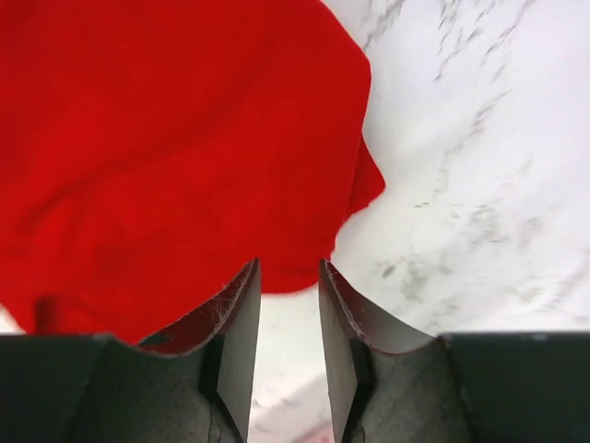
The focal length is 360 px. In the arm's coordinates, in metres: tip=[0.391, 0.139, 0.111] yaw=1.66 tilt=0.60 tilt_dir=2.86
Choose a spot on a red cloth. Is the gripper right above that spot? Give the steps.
Red cloth: at (181, 142)
Going straight down, the gripper lands at: (256, 214)
Offset right in the image ≈ -0.042 m
Offset up in the image ≈ 0.046 m
Image right, in the arm's axes = (cos(yaw), sin(yaw)) = (cos(1.66), sin(1.66)) = (-0.089, 0.996)
Image up, in the arm's axes = (-sin(yaw), cos(yaw)) = (-0.996, -0.089)
Move = offset right × image right + offset up × image up = -0.042 × (-0.089, 0.996) + 0.046 × (-0.996, -0.089) = (-0.042, -0.046) m
Target = tip + move = (0.391, 0.139) + (-0.042, -0.046) = (0.349, 0.093) m
Distance to move = √((-0.042)² + (-0.046)²) = 0.062 m
Lined up (within 0.02 m)? 0.062 ≥ 0.02, so no
